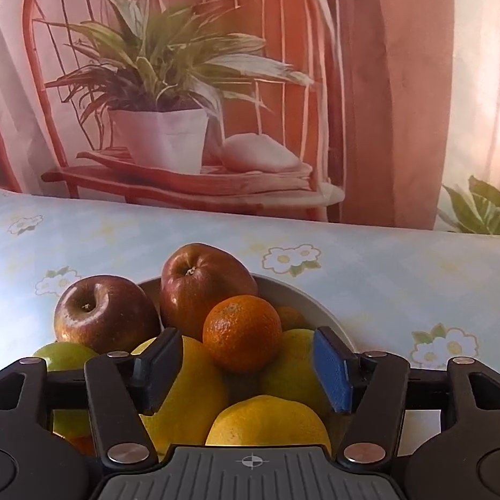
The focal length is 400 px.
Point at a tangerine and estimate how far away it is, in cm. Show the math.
Position in the image: (243, 335)
Opposite edges: (203, 334), (282, 334)
Size in the image = 282 - 203 = 79 px
Real size ≈ 3.7 cm
Depth = focal length × real size / size in the image = 400 × 3.7 / 79 = 18.7 cm
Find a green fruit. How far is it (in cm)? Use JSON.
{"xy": [291, 376], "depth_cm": 17.9}
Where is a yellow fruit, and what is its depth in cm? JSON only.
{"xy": [264, 420], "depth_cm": 14.8}
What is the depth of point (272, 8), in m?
0.33
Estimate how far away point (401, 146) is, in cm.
39.3
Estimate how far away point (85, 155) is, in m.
0.54
